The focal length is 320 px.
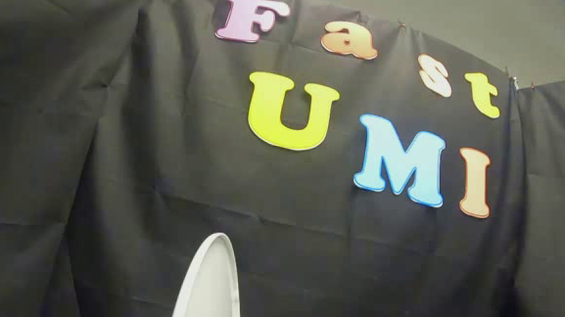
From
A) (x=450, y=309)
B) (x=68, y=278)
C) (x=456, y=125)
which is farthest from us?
(x=456, y=125)

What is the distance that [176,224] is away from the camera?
0.991 m

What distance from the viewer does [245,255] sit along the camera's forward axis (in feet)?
3.247

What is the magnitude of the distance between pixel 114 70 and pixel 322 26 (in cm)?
95.7

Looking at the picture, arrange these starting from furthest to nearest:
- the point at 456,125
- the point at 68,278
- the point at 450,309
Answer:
the point at 456,125 → the point at 450,309 → the point at 68,278

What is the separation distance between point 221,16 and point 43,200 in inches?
46.71

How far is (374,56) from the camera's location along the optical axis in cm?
139.0

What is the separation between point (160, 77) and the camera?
1.122m

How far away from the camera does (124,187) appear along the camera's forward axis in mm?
969

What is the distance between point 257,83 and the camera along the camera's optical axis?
1220mm

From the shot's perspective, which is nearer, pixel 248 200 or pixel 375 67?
pixel 248 200

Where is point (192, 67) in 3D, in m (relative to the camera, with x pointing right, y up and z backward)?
(-0.324, 0.427, -1.193)

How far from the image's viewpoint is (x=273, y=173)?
1.100 m

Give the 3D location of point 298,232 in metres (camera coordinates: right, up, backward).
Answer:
(0.057, -0.276, -1.041)

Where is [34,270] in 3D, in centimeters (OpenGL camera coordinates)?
(-70.6, -34.4, -66.5)

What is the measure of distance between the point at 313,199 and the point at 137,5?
121.4 cm

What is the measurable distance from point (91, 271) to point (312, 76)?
46.76 inches

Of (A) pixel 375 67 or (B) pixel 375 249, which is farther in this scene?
(A) pixel 375 67

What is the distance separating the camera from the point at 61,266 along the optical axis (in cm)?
78.2

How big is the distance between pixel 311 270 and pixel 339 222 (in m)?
0.208

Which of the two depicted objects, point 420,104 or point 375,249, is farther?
point 420,104

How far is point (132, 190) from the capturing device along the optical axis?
98.4cm

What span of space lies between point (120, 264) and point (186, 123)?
1.993 feet
